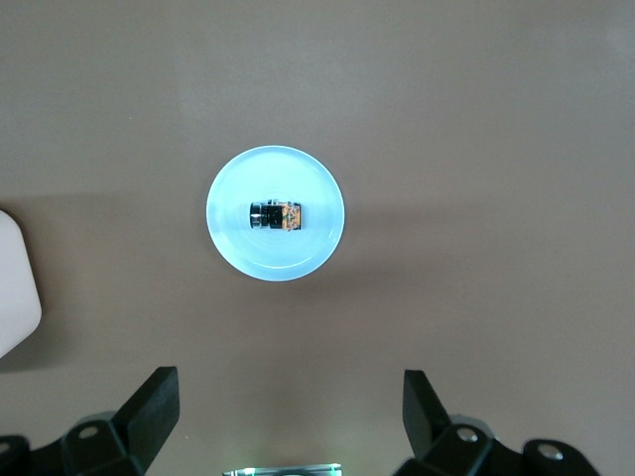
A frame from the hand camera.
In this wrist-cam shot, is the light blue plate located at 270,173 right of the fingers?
No.
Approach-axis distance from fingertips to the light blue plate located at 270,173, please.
367 mm.
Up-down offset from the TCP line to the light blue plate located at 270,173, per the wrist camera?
Up 107 mm.
